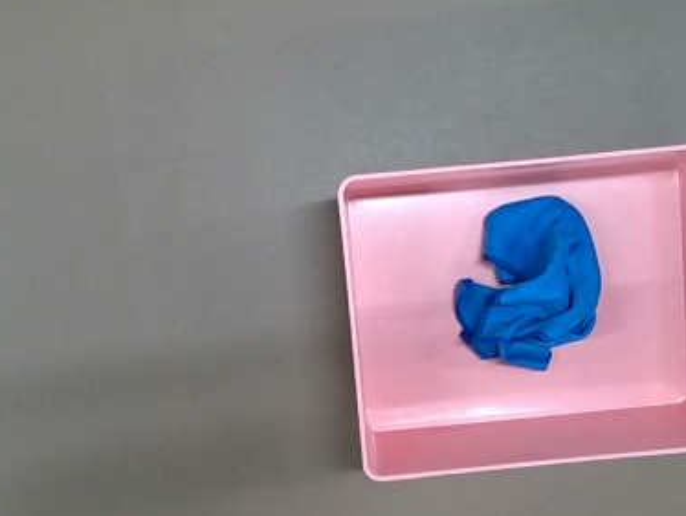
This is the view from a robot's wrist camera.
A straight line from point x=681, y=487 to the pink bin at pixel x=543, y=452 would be 17.8 centimetres long.
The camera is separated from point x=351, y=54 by 63.6 centimetres.
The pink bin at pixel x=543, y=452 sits 58.5 centimetres from the camera.
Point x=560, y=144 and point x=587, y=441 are 26.0 centimetres apart.
